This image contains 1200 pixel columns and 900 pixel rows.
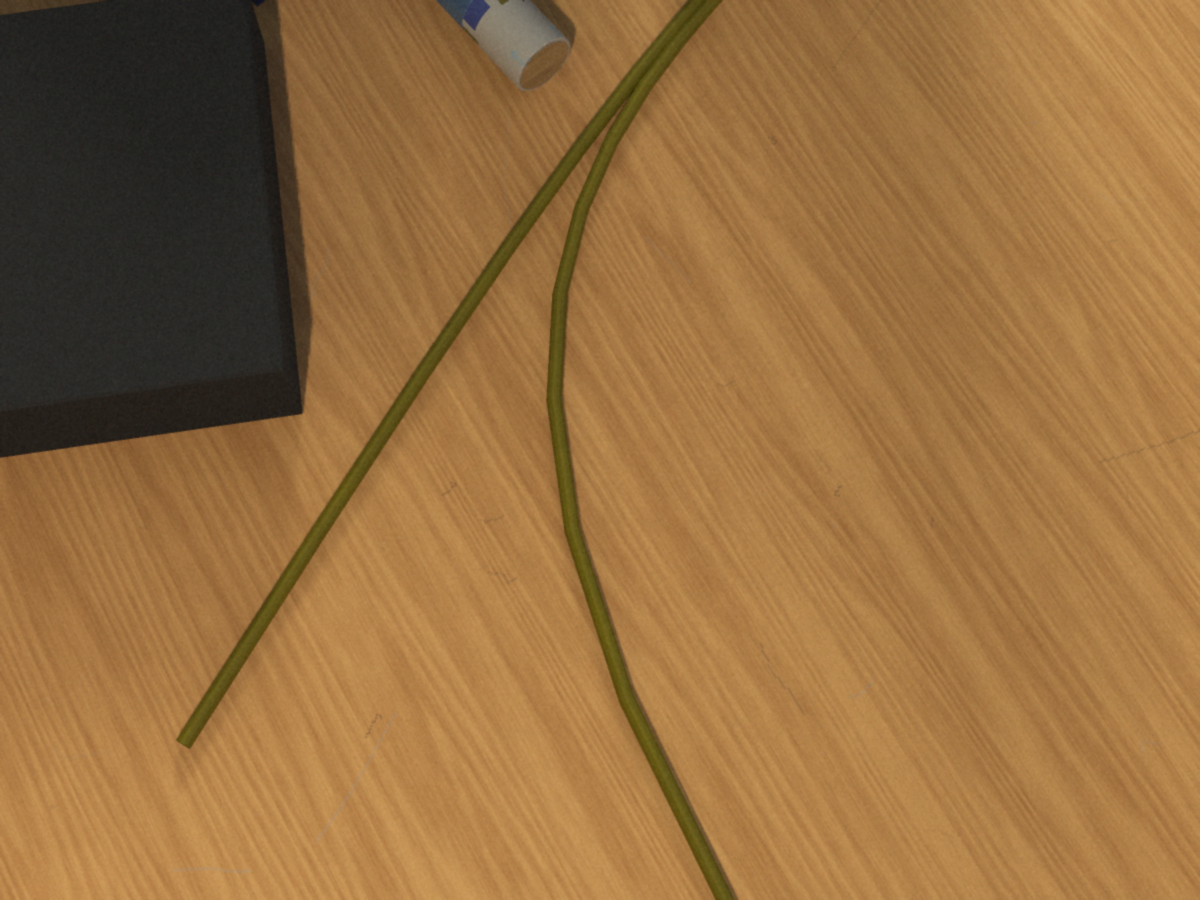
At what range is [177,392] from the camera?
51.1cm

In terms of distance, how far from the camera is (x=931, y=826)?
0.49 meters

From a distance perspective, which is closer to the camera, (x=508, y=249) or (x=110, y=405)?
(x=110, y=405)

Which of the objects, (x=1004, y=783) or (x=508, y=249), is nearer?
(x=1004, y=783)

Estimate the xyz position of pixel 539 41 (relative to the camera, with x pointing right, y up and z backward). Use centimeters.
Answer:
(-1.8, 12.2, -55.8)

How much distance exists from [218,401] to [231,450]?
2.0cm

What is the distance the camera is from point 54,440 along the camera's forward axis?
1.733ft

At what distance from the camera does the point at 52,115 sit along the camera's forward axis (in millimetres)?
536

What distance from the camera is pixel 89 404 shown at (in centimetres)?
50.9

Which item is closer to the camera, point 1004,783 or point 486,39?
point 1004,783

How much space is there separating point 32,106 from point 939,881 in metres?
0.33

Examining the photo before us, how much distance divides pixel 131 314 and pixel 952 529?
0.24 m

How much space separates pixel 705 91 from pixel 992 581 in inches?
6.91

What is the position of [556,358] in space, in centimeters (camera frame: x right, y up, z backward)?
(-1.3, 2.6, -53.9)

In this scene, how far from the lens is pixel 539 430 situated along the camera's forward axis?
536 millimetres

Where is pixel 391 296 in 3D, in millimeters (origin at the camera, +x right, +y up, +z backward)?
(-62, 45, -552)

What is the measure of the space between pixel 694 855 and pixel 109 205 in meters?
0.24

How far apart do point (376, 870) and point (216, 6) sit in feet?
0.83

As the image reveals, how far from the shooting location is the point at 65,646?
0.52 m

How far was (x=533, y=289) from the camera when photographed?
0.55 metres

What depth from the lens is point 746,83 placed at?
22.70 inches
